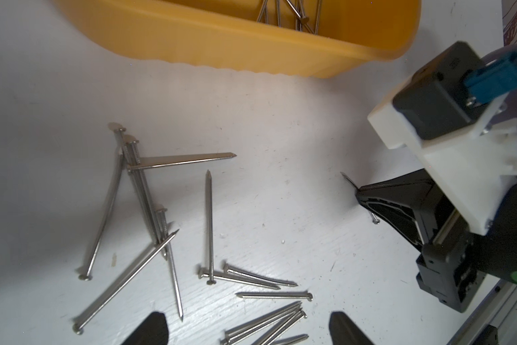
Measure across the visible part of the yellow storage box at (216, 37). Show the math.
Actual size ≈ 20.8 cm
Opposite edges: (88, 37), (413, 37)
Size in the image = 413 − 88 = 325 px
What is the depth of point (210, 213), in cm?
16.2
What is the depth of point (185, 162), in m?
0.153
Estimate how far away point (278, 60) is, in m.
0.147
